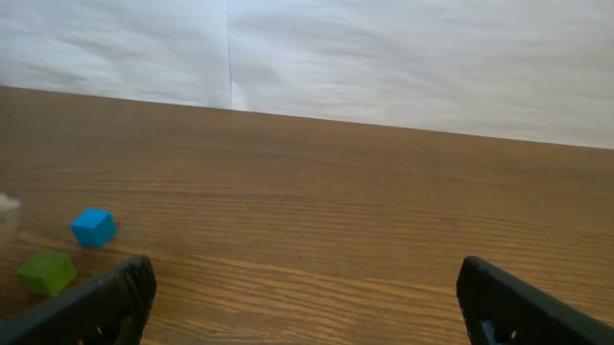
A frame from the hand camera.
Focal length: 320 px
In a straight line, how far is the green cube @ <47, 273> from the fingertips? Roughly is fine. around 0.27 metres
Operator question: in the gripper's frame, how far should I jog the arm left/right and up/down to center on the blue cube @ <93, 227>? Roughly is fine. left by 0.22 metres, then down by 0.12 metres
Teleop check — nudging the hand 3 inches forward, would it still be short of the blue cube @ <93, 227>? yes
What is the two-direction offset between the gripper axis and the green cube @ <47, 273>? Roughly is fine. left by 0.22 metres, then down by 0.12 metres
